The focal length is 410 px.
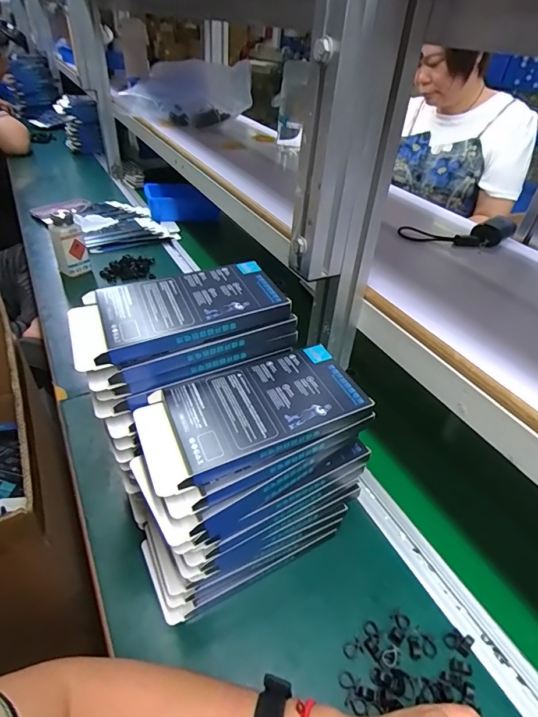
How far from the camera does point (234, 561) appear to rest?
38.9 cm

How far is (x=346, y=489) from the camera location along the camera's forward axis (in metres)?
0.43

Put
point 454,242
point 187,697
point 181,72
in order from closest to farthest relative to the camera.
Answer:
1. point 187,697
2. point 454,242
3. point 181,72

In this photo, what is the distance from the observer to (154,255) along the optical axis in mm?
973

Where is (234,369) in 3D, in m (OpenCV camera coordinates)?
(-0.032, 0.011, 0.391)

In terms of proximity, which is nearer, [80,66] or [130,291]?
[130,291]

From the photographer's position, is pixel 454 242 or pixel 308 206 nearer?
pixel 308 206

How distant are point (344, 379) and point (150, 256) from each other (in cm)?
71.6

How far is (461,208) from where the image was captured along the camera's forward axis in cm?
112.8

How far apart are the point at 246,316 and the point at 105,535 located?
30.1 cm

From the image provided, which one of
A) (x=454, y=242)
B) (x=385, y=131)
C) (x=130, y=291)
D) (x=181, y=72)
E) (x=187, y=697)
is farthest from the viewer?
(x=181, y=72)

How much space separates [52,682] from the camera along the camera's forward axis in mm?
301

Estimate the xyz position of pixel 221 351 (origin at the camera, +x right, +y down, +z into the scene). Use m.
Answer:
(-0.044, -0.007, 0.379)

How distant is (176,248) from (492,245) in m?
0.71

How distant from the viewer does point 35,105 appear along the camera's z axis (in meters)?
2.13

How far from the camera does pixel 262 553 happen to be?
1.339ft

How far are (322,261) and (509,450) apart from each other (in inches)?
9.37

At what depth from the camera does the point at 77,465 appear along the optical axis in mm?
523

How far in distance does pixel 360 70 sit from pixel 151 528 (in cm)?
46.6

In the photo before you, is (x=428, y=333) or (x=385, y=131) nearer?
(x=385, y=131)

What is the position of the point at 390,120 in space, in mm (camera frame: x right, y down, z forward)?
(104, -203, 351)

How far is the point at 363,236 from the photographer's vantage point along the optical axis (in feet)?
1.35

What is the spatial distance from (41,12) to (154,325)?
2.53 meters
